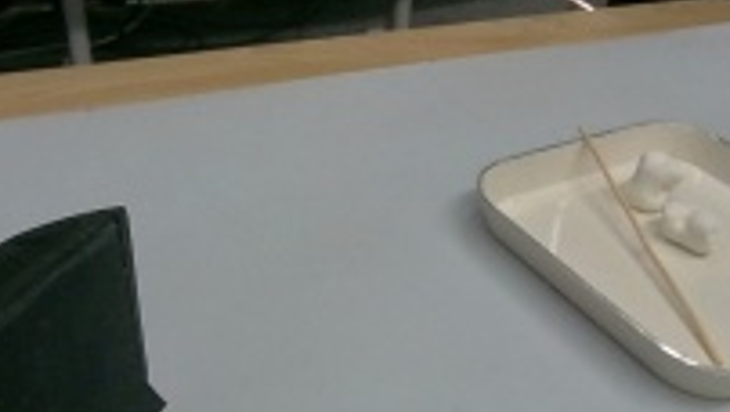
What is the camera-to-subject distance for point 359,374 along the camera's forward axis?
0.868 ft

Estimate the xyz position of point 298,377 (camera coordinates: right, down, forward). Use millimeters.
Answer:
(-21, 57, 263)

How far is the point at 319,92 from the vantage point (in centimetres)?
44.5

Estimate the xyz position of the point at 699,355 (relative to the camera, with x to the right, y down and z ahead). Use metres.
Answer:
(0.123, 0.055, 0.277)

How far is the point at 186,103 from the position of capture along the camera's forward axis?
424 mm

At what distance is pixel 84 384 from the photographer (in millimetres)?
81

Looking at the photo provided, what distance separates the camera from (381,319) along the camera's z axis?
0.945ft

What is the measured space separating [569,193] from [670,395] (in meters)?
0.127

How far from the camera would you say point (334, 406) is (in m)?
0.252

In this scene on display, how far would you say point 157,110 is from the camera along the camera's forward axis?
1.358 ft

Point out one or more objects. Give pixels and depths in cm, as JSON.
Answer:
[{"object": "thin wooden stick", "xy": [648, 251], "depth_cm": 32.5}, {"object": "cream rectangular tray", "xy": [554, 262], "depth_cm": 29.3}]

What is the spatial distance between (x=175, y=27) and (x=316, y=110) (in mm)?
1766

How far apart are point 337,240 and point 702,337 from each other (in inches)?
5.86

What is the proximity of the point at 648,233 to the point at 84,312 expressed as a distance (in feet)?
0.989

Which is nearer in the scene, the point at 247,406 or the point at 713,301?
the point at 247,406

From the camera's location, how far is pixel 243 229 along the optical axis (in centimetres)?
33.1

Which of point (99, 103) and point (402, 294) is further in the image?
point (99, 103)

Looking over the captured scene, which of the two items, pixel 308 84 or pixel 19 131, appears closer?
pixel 19 131
